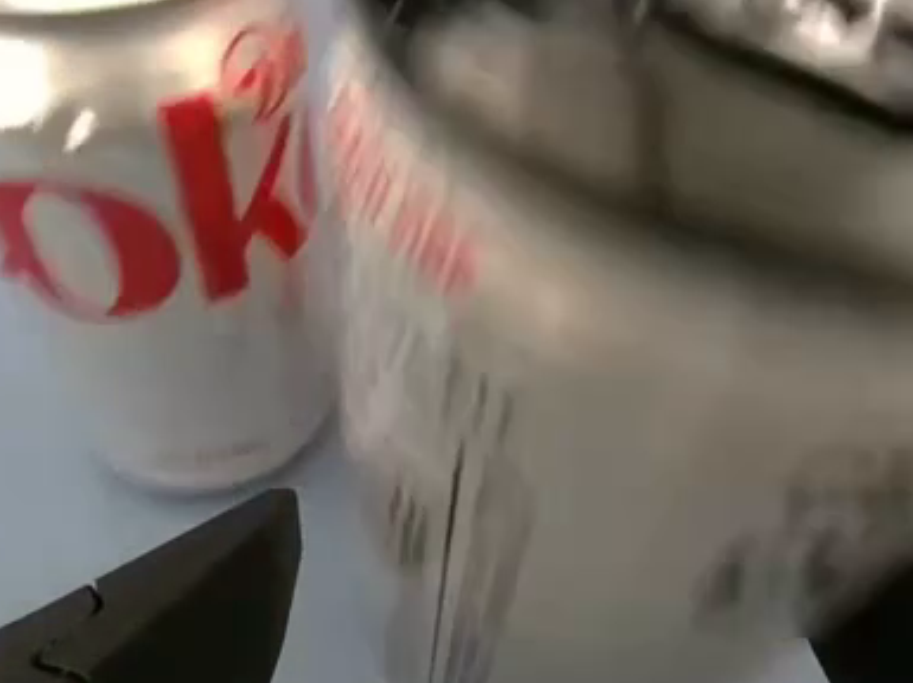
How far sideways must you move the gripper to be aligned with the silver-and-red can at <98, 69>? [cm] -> left 6.4 cm
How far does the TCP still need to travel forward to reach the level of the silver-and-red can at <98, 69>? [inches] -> 1.0 in
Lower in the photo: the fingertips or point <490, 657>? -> point <490, 657>
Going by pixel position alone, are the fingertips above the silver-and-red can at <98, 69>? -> no
